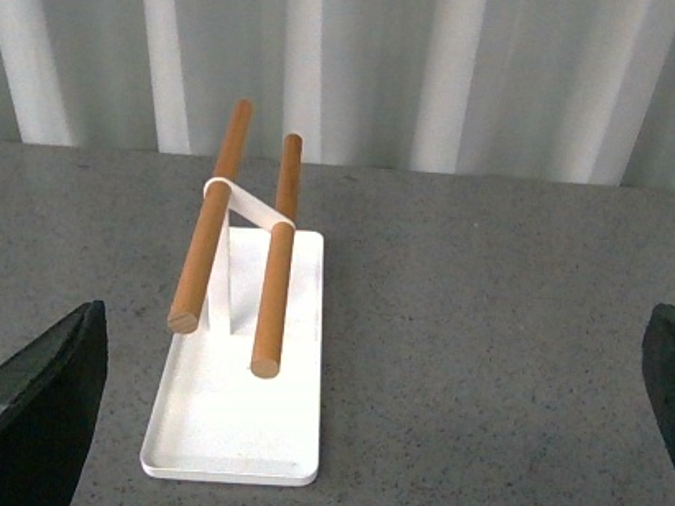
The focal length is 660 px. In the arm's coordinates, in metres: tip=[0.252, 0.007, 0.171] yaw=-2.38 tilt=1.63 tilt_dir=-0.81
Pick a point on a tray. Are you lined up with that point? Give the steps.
Tray: at (237, 419)
Going straight down, the gripper lands: below the image
Gap right in the image ≈ -0.047 m
Gap up in the image ≈ 0.232 m
Image right, in the arm's axes = (cos(yaw), sin(yaw)) = (cos(-2.38), sin(-2.38)) = (-0.724, -0.690)
Image up, in the arm's axes = (-sin(yaw), cos(yaw)) = (0.690, -0.724)
Move = gap right × image right + gap up × image up = -0.047 × (-0.724, -0.690) + 0.232 × (0.690, -0.724) = (0.194, -0.136) m
New position = tip + move = (0.252, 0.007) + (0.194, -0.136) = (0.446, -0.129) m
Distance to move = √(0.194² + (-0.136)²) = 0.237 m
Lined up (within 0.02 m)? 0.237 ≥ 0.02, so no
